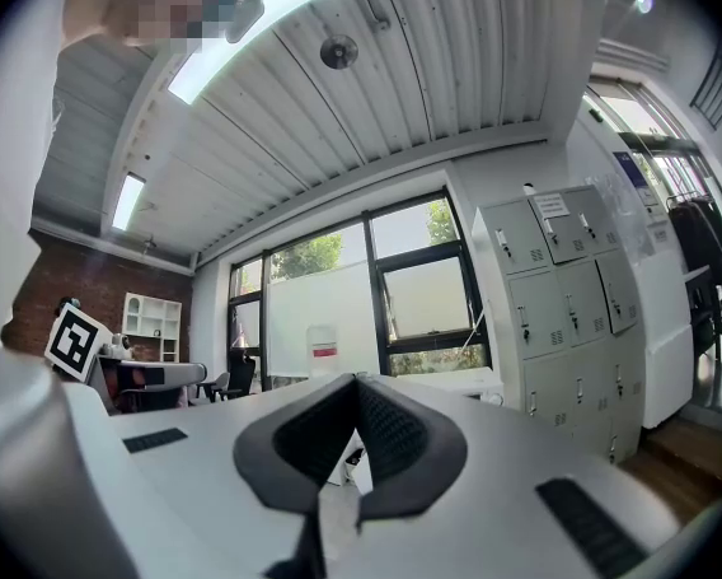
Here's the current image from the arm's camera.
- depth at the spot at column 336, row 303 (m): 2.21
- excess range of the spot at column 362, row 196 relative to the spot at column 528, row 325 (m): 1.13
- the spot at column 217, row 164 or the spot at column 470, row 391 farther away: spot at column 217, row 164
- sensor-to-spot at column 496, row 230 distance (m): 0.95
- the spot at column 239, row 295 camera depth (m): 2.97
